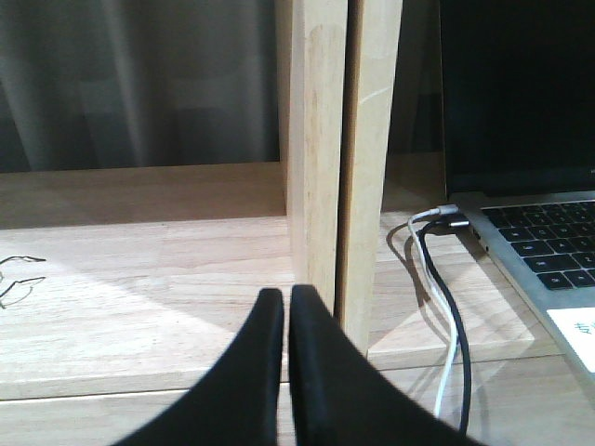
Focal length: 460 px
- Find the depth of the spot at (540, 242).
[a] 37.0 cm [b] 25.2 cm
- [a] 37.0 cm
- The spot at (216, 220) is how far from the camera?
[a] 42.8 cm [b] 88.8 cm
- [a] 42.8 cm
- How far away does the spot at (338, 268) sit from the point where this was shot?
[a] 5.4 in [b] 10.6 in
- [b] 10.6 in
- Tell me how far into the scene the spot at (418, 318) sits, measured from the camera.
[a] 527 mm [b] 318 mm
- [b] 318 mm
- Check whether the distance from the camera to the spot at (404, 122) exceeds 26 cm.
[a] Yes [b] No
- [a] Yes
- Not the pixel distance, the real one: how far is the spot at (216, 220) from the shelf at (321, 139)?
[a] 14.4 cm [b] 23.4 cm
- [b] 23.4 cm
